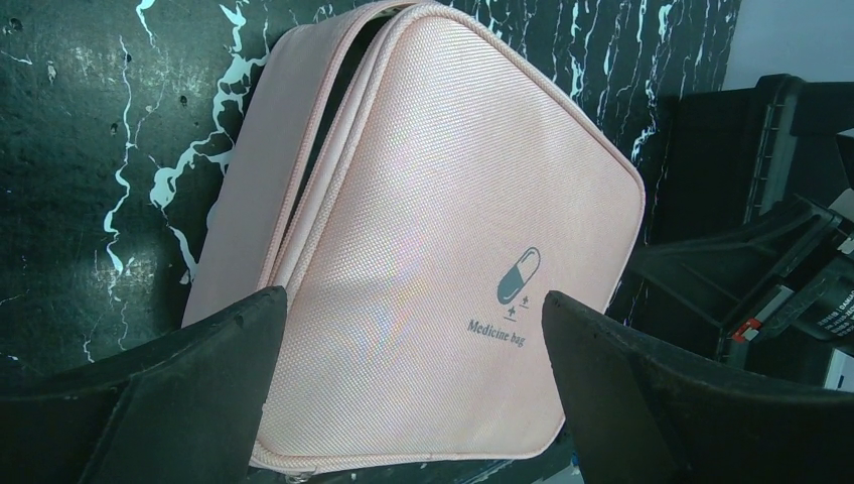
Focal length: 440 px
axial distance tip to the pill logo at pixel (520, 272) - 6.3 centimetres
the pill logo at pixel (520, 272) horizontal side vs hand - Right
